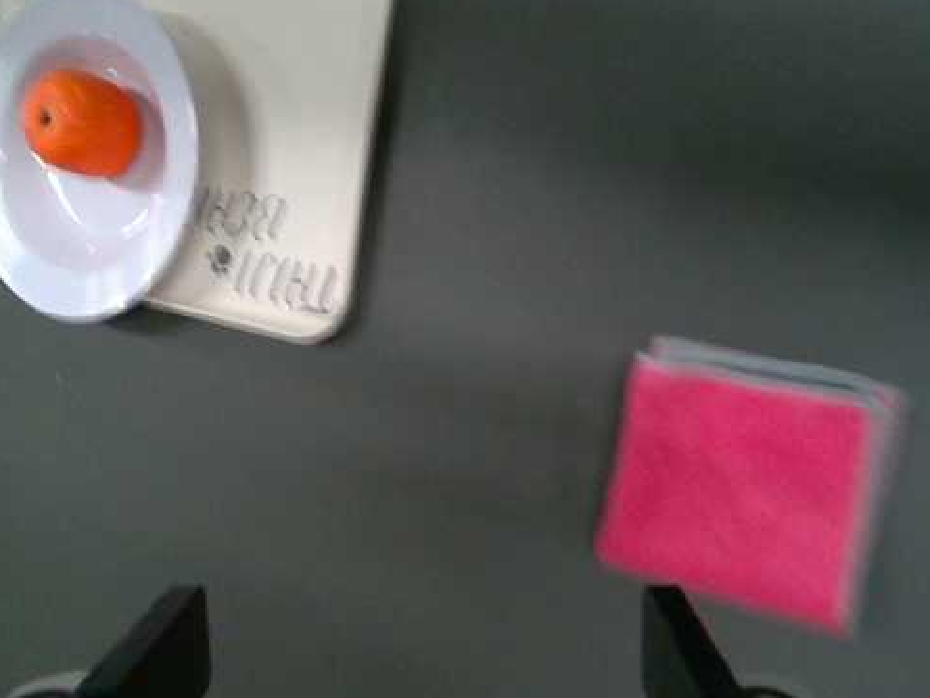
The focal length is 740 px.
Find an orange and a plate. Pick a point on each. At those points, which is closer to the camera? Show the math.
Orange: at (85, 121), depth ≈ 47.2 cm
Plate: at (54, 259), depth ≈ 53.8 cm
Comparison: 47.2 < 53.8
Closer: orange
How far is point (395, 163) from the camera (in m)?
0.44
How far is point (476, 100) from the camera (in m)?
0.42
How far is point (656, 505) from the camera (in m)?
0.37
